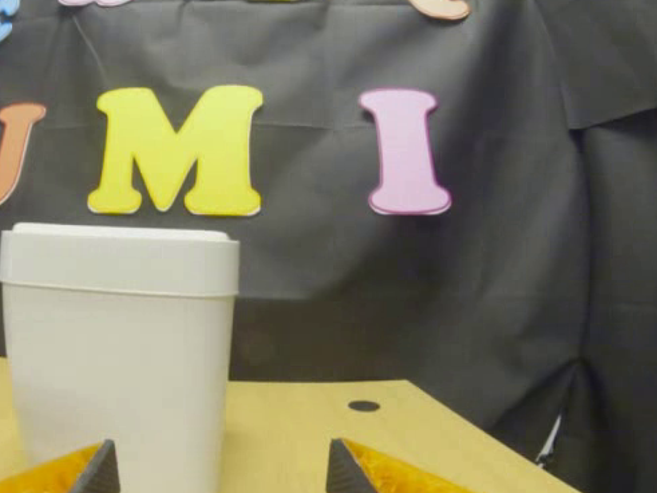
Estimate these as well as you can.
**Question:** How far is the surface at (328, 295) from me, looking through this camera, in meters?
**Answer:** 0.796

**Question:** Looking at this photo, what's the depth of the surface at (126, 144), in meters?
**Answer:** 0.770

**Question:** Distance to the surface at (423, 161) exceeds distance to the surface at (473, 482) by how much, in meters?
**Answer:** 0.425

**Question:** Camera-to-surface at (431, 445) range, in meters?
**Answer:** 0.501

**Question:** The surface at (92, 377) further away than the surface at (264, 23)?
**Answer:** No.

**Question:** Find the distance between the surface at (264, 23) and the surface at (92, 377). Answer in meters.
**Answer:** 0.890

